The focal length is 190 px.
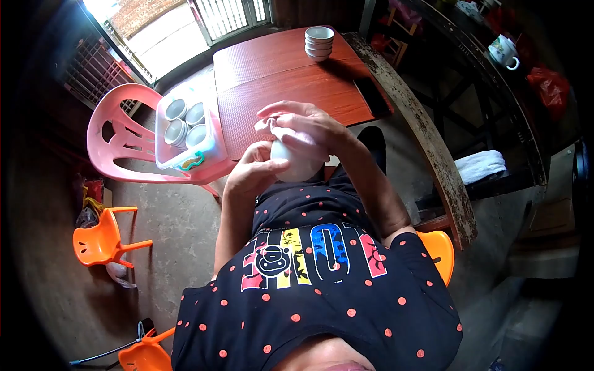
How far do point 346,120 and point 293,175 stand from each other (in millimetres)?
360

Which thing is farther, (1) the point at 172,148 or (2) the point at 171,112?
(1) the point at 172,148

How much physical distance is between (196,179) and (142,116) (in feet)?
4.068

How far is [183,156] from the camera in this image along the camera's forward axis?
0.512 metres

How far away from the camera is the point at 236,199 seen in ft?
1.036

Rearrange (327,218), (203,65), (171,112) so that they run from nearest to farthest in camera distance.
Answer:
1. (327,218)
2. (171,112)
3. (203,65)

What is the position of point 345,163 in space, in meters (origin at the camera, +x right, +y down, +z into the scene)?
(0.081, -0.035, 0.316)

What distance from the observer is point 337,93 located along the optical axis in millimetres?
589

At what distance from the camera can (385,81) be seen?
638mm

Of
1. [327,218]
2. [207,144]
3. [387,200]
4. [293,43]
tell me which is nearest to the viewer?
[387,200]

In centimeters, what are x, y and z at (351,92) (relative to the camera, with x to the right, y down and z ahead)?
(18.9, -32.1, 59.0)

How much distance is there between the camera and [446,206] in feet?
1.799

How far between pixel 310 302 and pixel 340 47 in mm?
847

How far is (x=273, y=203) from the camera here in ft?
1.548

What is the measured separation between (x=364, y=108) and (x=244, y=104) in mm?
410

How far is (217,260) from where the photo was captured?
360 millimetres

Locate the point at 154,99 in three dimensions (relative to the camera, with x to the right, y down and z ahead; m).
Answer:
(-0.593, -0.352, 0.562)

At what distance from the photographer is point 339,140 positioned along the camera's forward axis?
276 mm

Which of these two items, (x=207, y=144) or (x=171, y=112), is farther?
(x=171, y=112)

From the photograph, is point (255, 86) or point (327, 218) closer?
point (327, 218)

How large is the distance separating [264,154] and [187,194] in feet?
3.535

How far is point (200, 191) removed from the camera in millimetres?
1121

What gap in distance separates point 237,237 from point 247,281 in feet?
0.441
